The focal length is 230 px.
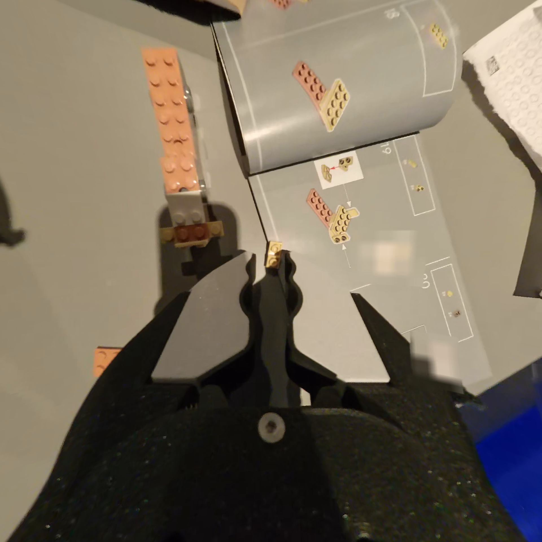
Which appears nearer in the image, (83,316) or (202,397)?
(202,397)

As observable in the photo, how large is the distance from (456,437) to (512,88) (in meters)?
0.245

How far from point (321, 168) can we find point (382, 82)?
0.168 feet

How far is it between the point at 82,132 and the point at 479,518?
22.0cm

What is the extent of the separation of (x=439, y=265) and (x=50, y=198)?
254mm

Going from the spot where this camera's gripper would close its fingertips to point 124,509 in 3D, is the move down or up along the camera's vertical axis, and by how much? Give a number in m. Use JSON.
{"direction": "down", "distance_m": 0.050}

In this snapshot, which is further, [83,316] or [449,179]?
[449,179]

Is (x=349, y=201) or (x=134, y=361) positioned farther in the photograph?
(x=349, y=201)

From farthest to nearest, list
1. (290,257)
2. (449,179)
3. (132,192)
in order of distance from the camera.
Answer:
(449,179) → (132,192) → (290,257)

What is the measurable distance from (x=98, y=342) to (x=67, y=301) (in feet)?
0.099

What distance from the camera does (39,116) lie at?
5.30 inches

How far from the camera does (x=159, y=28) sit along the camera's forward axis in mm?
144

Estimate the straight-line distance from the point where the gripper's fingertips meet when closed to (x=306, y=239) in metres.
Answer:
0.027

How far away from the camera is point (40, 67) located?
13.5 cm

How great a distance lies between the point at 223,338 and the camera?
0.245 ft

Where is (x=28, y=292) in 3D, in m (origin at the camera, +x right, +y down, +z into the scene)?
(-0.140, 0.012, 0.131)

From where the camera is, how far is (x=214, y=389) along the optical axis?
2.35 inches

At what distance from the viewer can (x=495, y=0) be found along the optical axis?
6.93 inches

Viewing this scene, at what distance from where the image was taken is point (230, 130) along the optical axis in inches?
5.87

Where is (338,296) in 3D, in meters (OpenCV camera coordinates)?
(0.028, 0.010, 0.093)

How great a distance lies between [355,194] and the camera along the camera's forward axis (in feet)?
0.504

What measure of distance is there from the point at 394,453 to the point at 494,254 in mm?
197

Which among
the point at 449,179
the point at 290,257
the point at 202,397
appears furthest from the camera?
the point at 449,179

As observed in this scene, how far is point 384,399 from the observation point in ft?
0.194

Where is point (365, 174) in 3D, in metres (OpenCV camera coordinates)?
(0.064, -0.066, 0.155)

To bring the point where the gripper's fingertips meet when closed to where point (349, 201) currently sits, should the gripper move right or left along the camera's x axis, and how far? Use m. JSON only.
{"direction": "right", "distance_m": 0.053}

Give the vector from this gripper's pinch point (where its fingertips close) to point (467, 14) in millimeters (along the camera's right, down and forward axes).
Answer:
(150, -185, 29)
